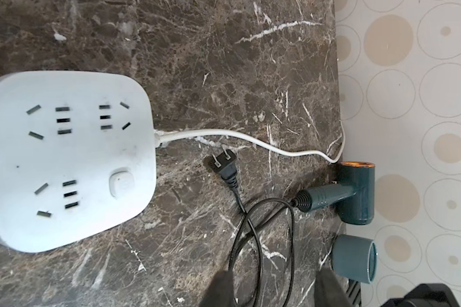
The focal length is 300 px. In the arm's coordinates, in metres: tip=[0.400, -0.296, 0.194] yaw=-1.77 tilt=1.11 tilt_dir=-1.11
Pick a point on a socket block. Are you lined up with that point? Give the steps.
Socket block: pixel (61, 160)
Spot straight below the gripper: (57, 227)
Offset right in the image ≈ 0.000 m
Offset up in the image ≈ 0.037 m
Image right, in the arm's axes = (cos(yaw), sin(yaw)) = (cos(-1.77), sin(-1.77)) = (-0.198, -0.980)
Image up, in the arm's axes = (-sin(yaw), cos(yaw)) = (0.980, -0.198)
Move = offset right × image right + offset up × image up = 0.000 × (-0.198, -0.980) + 0.037 × (0.980, -0.198) = (0.036, -0.007) m
New position = tip + move = (0.400, -0.296) + (0.036, -0.007) = (0.436, -0.303) m
Distance to move = √(0.036² + (-0.007)²) = 0.037 m
Lined up (within 0.02 m)? 0.037 ≥ 0.02, so no
